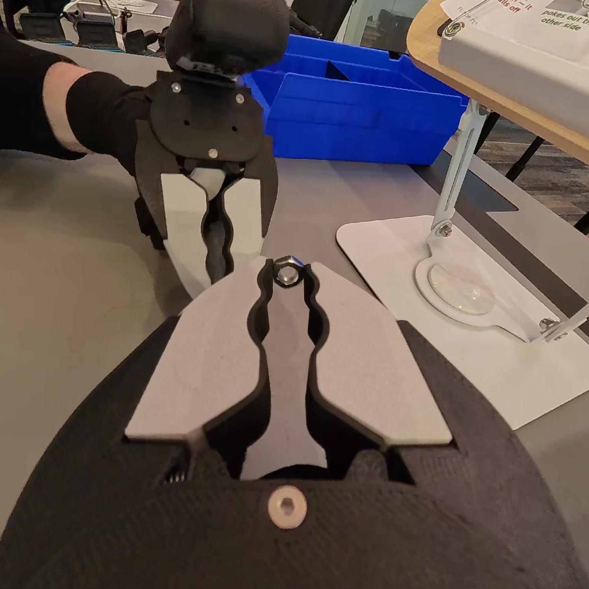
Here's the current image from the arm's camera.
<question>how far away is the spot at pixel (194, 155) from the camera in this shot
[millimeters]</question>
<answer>~196 mm</answer>
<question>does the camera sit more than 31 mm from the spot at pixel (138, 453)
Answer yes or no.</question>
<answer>Yes</answer>
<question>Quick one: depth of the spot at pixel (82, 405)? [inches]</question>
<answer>~2.7 in</answer>
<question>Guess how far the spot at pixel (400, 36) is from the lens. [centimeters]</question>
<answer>~458.1 cm</answer>
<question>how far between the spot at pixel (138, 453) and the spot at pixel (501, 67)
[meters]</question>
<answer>~0.257 m</answer>
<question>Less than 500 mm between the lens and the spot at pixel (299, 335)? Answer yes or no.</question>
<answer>Yes</answer>
